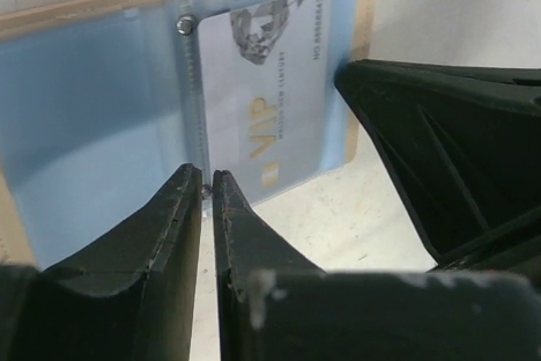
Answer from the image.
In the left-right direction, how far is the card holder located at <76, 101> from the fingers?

Approximately 4.2 cm to the left.

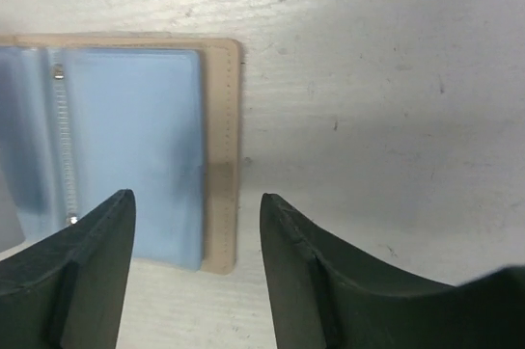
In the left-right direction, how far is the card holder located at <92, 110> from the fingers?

Approximately 4.7 cm to the left.

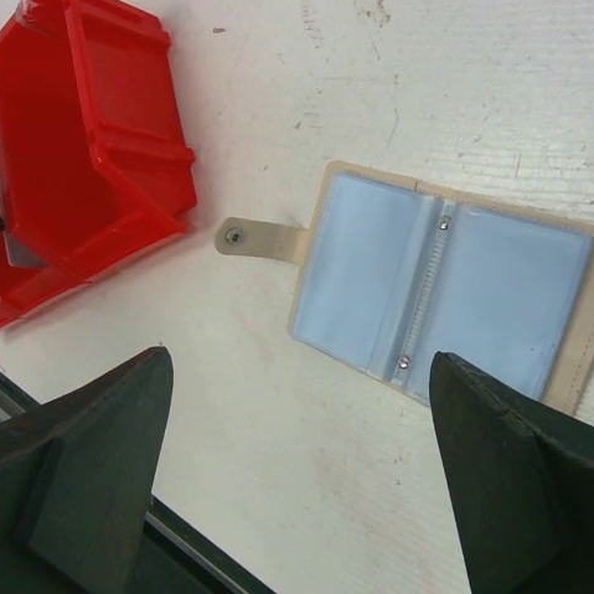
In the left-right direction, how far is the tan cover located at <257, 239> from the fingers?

Approximately 2.7 cm to the left.

